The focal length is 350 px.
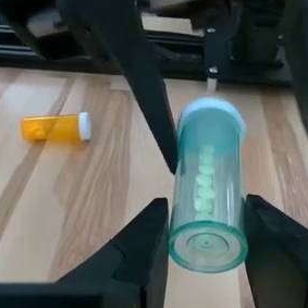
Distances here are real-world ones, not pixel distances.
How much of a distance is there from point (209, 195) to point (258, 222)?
17mm

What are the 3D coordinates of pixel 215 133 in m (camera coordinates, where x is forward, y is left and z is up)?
(0.120, -0.021, 0.007)

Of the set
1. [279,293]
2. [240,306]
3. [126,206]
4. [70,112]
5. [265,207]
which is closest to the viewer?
[279,293]

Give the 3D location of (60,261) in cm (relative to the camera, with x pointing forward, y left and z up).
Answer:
(25.6, 6.7, -7.8)

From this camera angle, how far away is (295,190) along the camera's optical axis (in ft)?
1.012

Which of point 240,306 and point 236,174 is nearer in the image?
point 236,174

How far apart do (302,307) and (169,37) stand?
0.461 metres

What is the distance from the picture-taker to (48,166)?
1.064ft

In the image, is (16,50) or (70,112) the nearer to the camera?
(70,112)

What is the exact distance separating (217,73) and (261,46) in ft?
0.199

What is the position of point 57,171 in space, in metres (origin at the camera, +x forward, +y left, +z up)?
(0.319, 0.086, -0.016)

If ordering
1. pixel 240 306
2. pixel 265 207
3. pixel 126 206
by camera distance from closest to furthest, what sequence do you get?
pixel 265 207
pixel 240 306
pixel 126 206

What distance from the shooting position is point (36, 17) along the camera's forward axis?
0.157 metres

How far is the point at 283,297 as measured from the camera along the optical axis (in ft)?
0.220

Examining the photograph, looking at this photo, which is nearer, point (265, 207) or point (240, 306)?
point (265, 207)

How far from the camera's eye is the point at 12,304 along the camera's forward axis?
3.6cm

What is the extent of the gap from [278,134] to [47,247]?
24.8 cm

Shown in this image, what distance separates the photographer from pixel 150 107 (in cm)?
13.3

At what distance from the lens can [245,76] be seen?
40.7cm

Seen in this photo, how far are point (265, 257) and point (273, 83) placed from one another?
36.8cm

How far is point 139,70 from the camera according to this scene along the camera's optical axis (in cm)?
13.4

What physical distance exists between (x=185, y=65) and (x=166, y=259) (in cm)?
35.6

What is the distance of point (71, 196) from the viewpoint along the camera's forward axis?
29.9cm
